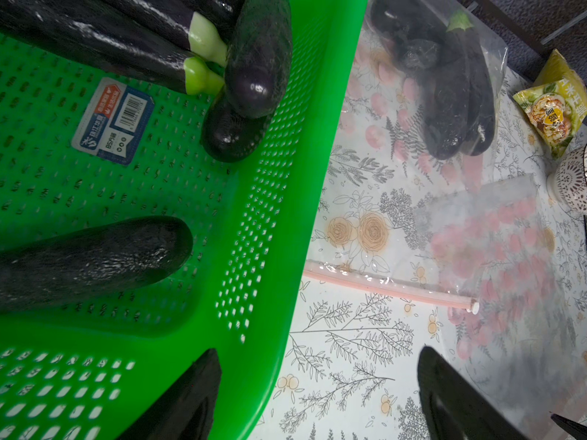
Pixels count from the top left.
The horizontal offset in the image from the tool tip to the green basket @ (66, 371) is 13.5cm left.
Pointing the fingers straight at the dark long eggplant @ (181, 25) calls for a shift of 9.5cm left and 12.3cm up.
The approach depth from the fingertips to the dark long eggplant @ (181, 25) is about 15.1cm.
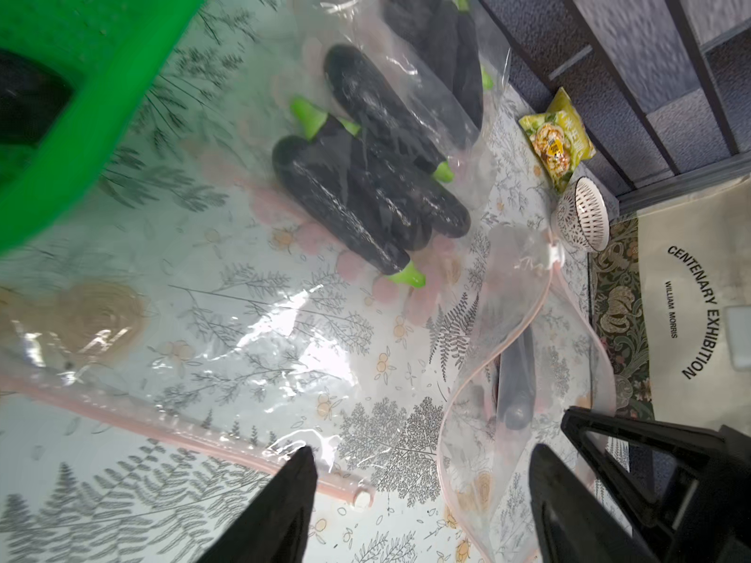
The horizontal offset in the image from the tool tip to the eggplant @ (331, 198) is 6.9cm left.
Pointing the fingers straight at the green plastic basket @ (49, 28) calls for a shift of 22.0cm left and 12.8cm up.
The approach depth from the fingertips to the eggplant @ (331, 198) is about 18.7cm.
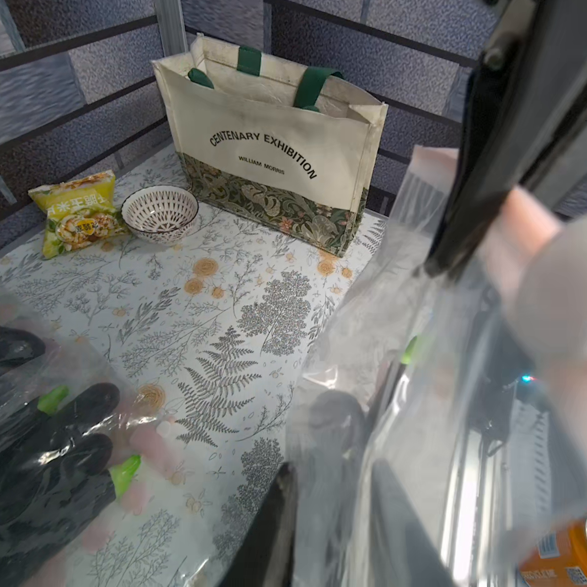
The horizontal offset in the image from the tool tip to the label @ (548, 547) is 21.1cm right.
The approach depth from the fingertips to the label @ (548, 547) is about 12.2cm.
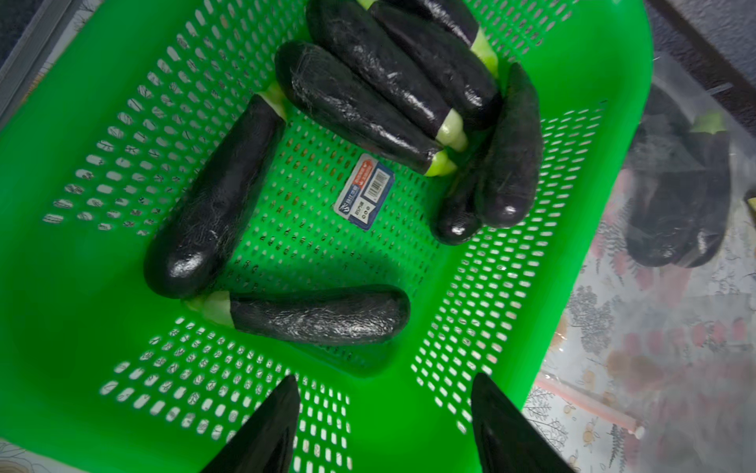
The horizontal offset in the image from the tool tip to the green basket @ (130, 386) is 12.3cm left.
The approach depth from the fingertips to the dark long eggplant @ (190, 250) is about 7.6cm.
